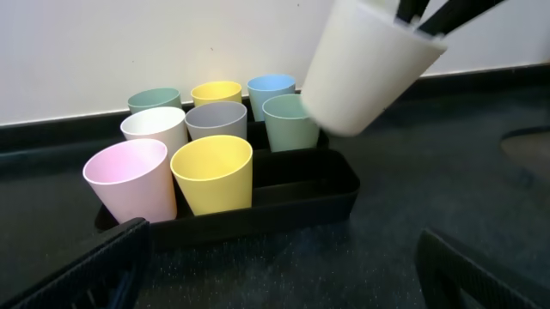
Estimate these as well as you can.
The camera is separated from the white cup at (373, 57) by 154 mm.
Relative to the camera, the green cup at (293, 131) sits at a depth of 327 mm.
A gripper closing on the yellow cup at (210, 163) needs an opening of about 64 mm.
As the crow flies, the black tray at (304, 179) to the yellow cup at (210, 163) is 125 mm.
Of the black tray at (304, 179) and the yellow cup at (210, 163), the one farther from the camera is the black tray.
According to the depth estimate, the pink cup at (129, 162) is 284 mm from the camera.
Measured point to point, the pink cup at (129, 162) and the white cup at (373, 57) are 247 mm apart.
